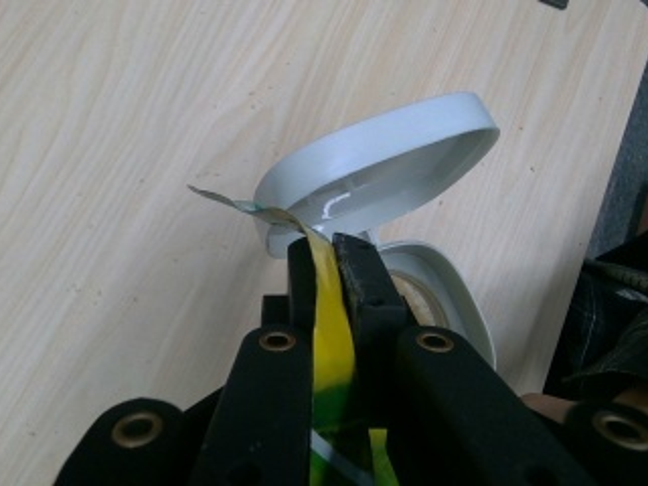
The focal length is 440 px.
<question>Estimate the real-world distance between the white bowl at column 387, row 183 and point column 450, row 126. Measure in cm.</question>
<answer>About 5.7 cm</answer>
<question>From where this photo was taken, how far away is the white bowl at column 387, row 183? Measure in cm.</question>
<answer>About 16.6 cm</answer>
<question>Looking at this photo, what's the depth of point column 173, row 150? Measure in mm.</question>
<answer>About 280 mm</answer>
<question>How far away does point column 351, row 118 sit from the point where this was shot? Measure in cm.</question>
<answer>About 30.4 cm</answer>
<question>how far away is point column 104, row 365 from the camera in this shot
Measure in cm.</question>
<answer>About 24.9 cm</answer>
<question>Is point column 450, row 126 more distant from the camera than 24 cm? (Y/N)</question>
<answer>N</answer>
